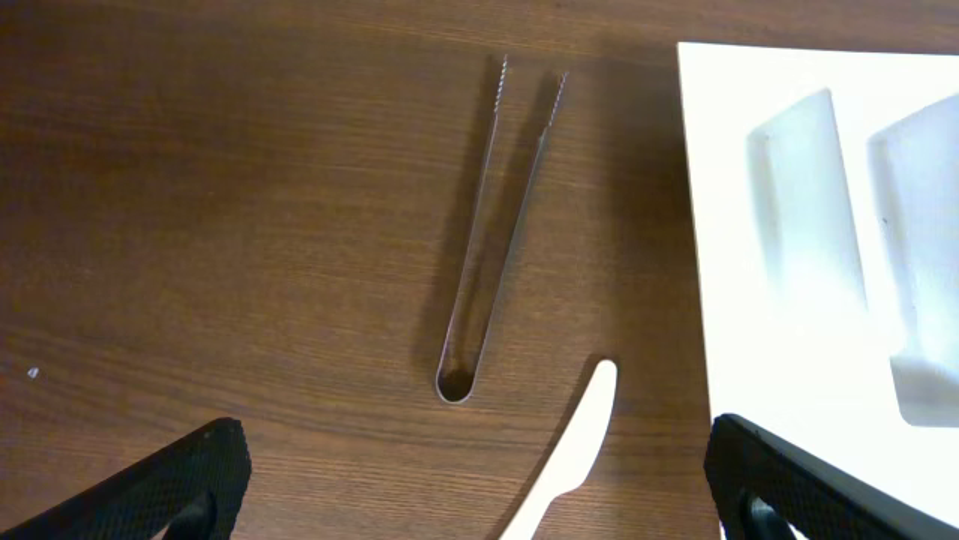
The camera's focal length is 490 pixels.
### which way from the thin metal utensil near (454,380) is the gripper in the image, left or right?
right

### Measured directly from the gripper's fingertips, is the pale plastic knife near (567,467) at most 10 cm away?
nope

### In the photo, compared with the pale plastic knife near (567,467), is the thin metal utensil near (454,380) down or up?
up

